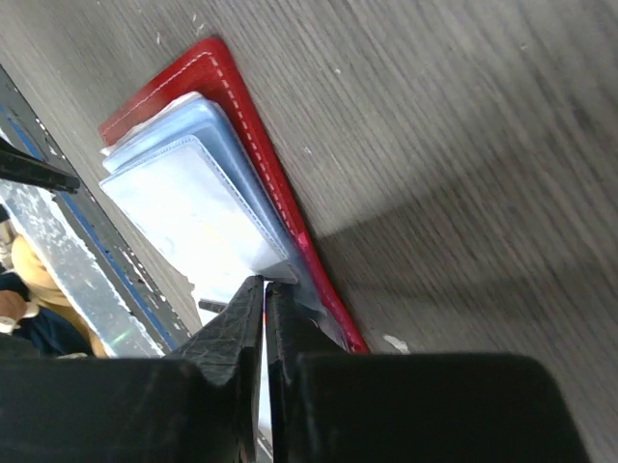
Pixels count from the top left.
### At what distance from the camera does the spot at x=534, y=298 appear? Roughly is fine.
86 mm.

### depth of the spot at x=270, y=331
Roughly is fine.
105 mm.

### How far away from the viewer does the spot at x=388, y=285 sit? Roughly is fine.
113 mm.

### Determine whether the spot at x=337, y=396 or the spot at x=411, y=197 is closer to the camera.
The spot at x=337, y=396.

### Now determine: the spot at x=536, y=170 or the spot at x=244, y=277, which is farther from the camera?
The spot at x=244, y=277.

